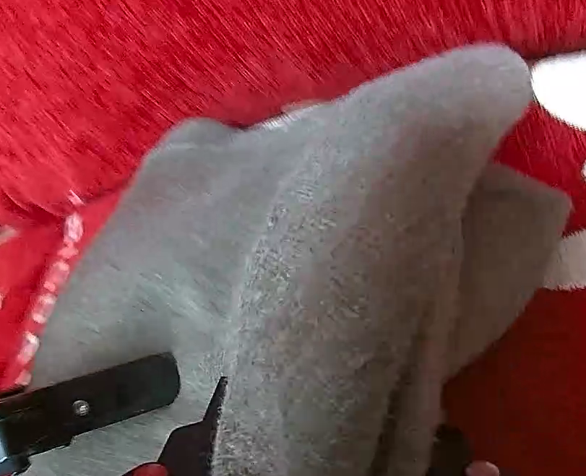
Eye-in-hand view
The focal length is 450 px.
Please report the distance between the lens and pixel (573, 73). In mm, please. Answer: 167mm or so.
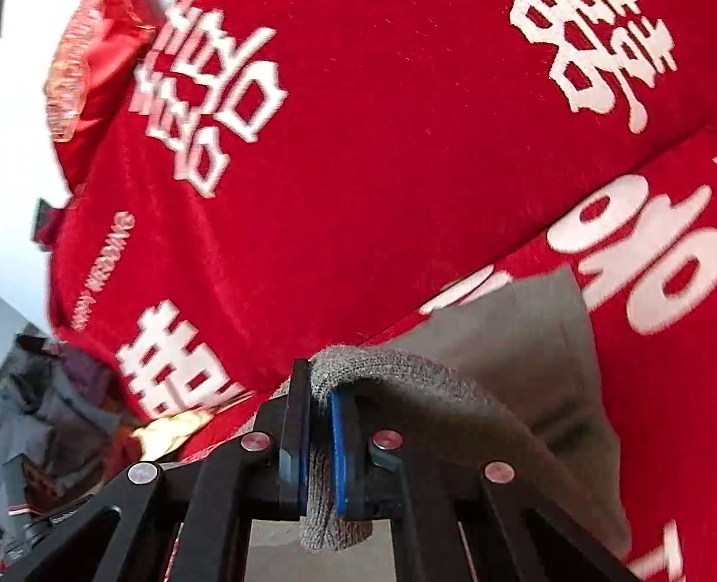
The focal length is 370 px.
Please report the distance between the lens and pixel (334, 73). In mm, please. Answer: 324mm or so.
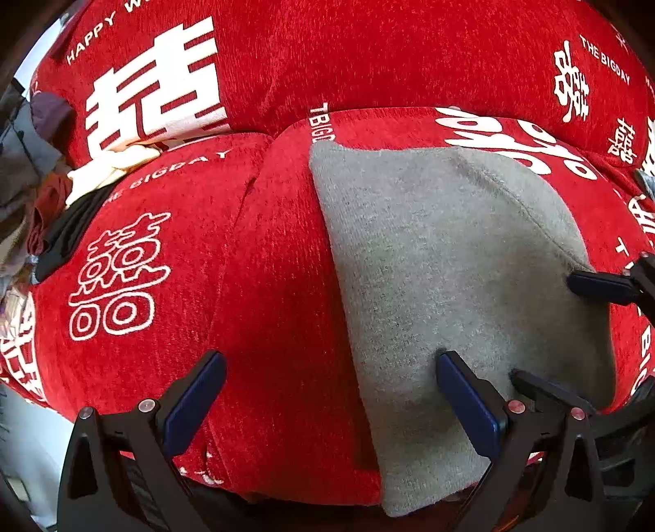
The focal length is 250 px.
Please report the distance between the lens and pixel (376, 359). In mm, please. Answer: 120mm or so.
